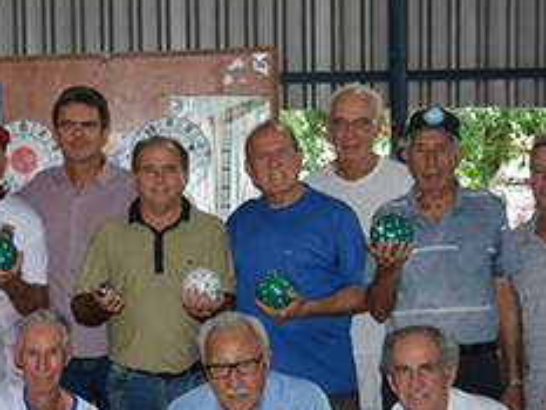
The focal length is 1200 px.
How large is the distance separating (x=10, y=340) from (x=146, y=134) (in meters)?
4.36

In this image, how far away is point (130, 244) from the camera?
206 inches

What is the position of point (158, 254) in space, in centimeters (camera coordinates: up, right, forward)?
(-21, -50, 520)

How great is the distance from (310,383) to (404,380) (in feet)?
1.86

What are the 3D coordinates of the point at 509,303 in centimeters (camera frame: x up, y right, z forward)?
(-43, 102, 534)

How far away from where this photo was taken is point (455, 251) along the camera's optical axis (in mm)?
5187

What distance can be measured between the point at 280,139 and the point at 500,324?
1256 millimetres

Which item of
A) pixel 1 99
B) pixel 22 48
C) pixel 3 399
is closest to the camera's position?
pixel 3 399

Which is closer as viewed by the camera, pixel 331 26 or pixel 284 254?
pixel 284 254

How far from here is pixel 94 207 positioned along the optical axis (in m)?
5.61

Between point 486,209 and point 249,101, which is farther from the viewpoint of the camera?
point 249,101

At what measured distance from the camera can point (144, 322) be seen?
17.0ft

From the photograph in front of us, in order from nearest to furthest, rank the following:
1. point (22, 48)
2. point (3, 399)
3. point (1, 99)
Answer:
point (3, 399) < point (1, 99) < point (22, 48)

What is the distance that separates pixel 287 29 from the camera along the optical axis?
12.3 m

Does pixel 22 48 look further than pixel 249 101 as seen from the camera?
Yes

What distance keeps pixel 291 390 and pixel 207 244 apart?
3.11 feet

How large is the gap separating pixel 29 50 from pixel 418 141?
7506mm

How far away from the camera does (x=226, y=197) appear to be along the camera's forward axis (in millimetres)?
9882

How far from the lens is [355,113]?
5.67 m

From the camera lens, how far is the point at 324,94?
40.4 feet

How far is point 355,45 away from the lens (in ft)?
40.6

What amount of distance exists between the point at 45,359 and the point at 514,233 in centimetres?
217

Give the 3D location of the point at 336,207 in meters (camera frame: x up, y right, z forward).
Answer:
(-0.01, 0.27, 5.33)
